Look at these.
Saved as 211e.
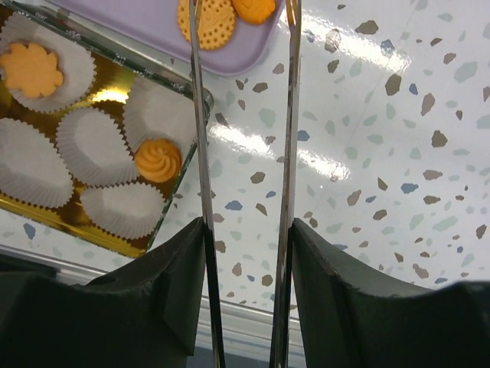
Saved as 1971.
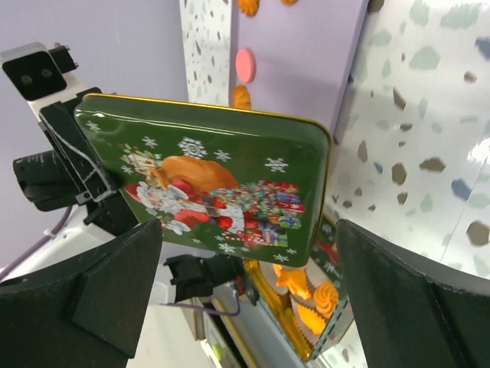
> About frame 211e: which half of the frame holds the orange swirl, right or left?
Left.
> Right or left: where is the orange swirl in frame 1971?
Right.
